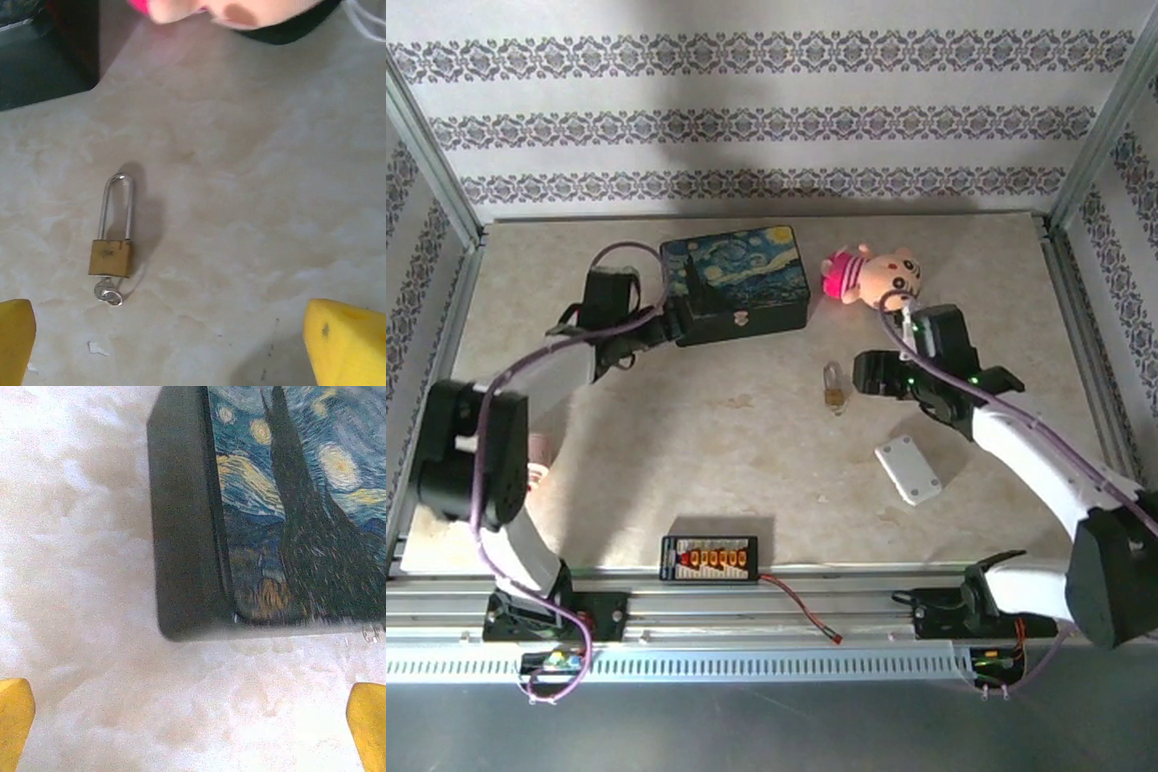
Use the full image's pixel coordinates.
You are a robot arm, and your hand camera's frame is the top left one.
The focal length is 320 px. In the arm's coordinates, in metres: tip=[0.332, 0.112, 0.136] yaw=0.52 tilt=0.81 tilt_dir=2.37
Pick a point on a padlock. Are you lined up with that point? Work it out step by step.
Padlock: pixel (110, 256)
Going straight down, the gripper lands at: (224, 302)
Gap right in the image ≈ -0.076 m
Gap up in the image ≈ 0.030 m
Image right, in the arm's axes = (cos(yaw), sin(yaw)) = (cos(0.52), sin(0.52)) = (0.868, 0.497)
Image up, in the arm's axes = (-sin(yaw), cos(yaw)) = (-0.497, 0.868)
Move = gap right × image right + gap up × image up = -0.076 × (0.868, 0.497) + 0.030 × (-0.497, 0.868) = (-0.081, -0.012) m
Target = tip + move = (0.332, 0.112) + (-0.081, -0.012) = (0.251, 0.100) m
Distance to move = √((-0.081)² + (-0.012)²) = 0.082 m
Lined up (within 0.02 m)? 0.082 ≥ 0.02, so no
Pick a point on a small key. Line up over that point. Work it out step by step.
Small key: pixel (107, 290)
Going straight down, the gripper lands at: (224, 302)
Gap right in the image ≈ -0.082 m
Gap up in the image ≈ 0.008 m
Image right, in the arm's axes = (cos(yaw), sin(yaw)) = (cos(0.52), sin(0.52)) = (0.868, 0.497)
Image up, in the arm's axes = (-sin(yaw), cos(yaw)) = (-0.497, 0.868)
Move = gap right × image right + gap up × image up = -0.082 × (0.868, 0.497) + 0.008 × (-0.497, 0.868) = (-0.075, -0.034) m
Target = tip + move = (0.332, 0.112) + (-0.075, -0.034) = (0.257, 0.078) m
Distance to move = √((-0.075)² + (-0.034)²) = 0.082 m
Lined up before moving (within 0.02 m)? 0.082 ≥ 0.02, so no
